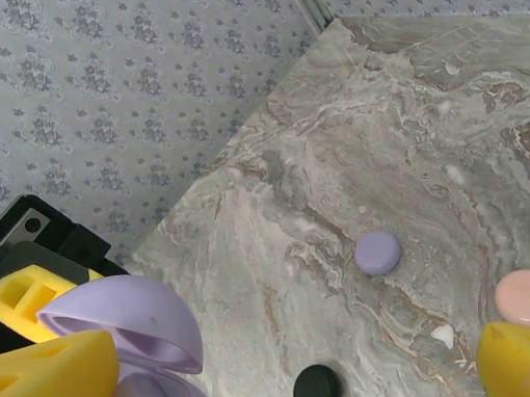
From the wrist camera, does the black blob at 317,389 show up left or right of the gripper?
Right

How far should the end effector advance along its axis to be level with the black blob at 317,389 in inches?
7.7 inches

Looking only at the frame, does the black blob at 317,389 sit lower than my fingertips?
Yes

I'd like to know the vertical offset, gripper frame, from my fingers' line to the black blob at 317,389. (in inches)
10.2 inches down

